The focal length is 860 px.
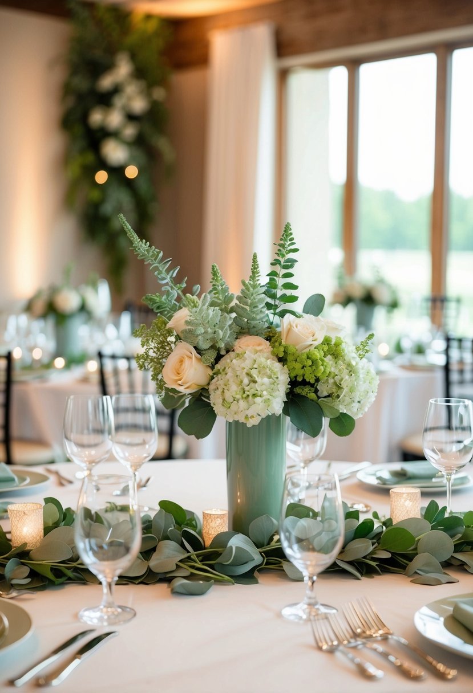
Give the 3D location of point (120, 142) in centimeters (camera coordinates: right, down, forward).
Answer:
(-91, -161, 677)

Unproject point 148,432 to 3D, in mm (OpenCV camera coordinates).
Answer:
(-161, 157, 1576)

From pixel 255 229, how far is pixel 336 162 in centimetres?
81

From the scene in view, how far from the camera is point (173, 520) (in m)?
1.40

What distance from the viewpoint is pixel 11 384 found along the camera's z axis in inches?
138

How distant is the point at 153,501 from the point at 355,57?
212 inches

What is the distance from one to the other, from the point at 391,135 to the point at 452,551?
17.5 ft

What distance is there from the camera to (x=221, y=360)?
1.37 meters

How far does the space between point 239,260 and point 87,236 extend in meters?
1.27

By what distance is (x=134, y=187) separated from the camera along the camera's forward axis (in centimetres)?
700

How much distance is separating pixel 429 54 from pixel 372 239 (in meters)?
1.36

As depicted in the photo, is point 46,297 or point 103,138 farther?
point 103,138

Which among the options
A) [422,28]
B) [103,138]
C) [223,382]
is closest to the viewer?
[223,382]

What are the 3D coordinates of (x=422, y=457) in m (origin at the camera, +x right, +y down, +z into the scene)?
(0.82, 0.49, 3.79)

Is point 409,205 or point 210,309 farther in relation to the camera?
point 409,205

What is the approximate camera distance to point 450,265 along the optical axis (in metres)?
6.04

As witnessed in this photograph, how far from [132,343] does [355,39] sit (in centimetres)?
308

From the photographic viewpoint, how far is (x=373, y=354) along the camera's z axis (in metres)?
3.69

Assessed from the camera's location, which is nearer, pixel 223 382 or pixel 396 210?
pixel 223 382

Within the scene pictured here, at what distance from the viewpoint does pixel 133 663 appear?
1.01m

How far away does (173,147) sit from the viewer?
7.52m

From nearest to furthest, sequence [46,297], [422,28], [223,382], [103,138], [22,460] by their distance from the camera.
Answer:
[223,382]
[22,460]
[46,297]
[422,28]
[103,138]

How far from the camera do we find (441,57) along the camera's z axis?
231 inches
